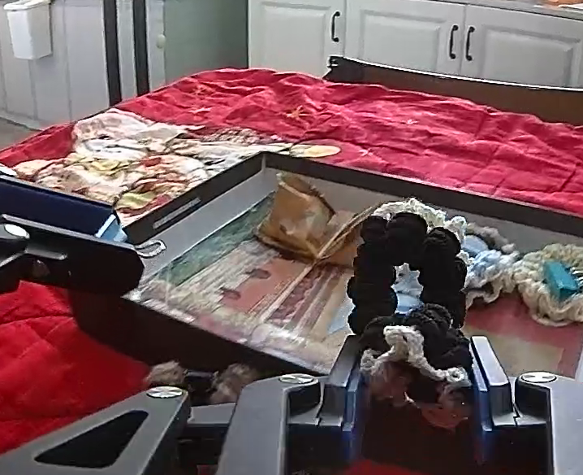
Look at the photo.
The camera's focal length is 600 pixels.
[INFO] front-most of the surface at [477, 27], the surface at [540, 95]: surface at [540, 95]
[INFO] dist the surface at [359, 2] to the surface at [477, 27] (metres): 0.44
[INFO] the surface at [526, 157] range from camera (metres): 0.55
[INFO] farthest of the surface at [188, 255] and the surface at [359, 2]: surface at [359, 2]
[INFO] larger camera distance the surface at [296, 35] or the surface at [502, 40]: surface at [296, 35]
